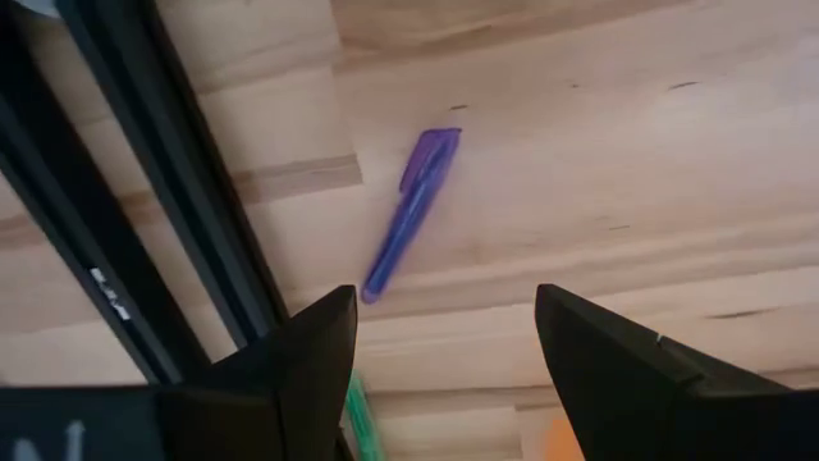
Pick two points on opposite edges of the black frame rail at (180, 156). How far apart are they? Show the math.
Physical size ≈ 2.7 cm
Edges: (146, 175), (213, 140)
Size in pixels = sqrt((213 - 146)^2 + (175 - 140)^2) = 76 px
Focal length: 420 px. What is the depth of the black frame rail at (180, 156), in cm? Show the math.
Depth = focal length * physical size / size in pixels = 420 * 2.7 / 76 = 14.9 cm
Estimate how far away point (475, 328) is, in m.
0.20
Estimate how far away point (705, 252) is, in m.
0.17
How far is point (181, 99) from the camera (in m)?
0.15
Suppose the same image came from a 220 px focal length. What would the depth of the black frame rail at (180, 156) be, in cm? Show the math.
Depth = focal length * physical size / size in pixels = 220 * 2.7 / 76 = 7.8 cm
